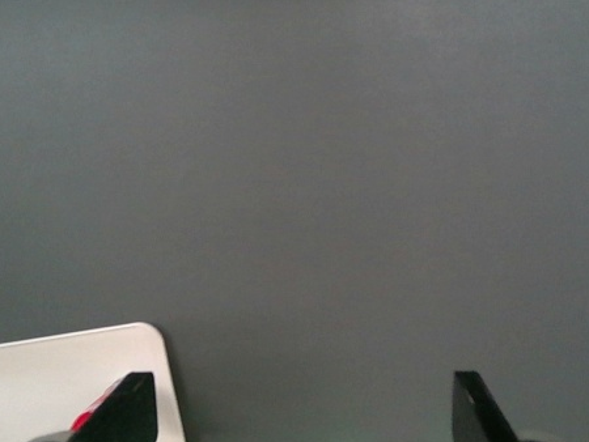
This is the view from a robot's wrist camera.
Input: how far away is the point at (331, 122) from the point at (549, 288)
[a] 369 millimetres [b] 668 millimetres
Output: a
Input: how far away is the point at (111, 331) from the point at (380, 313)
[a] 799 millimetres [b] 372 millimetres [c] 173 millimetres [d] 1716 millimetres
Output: b
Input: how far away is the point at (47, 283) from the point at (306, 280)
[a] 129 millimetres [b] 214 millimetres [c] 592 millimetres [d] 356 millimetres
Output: d
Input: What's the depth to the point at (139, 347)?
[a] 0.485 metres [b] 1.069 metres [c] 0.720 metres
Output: c
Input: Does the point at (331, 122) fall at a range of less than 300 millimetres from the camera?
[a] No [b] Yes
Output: a
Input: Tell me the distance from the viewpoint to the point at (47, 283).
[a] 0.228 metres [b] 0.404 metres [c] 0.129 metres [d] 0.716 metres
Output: d
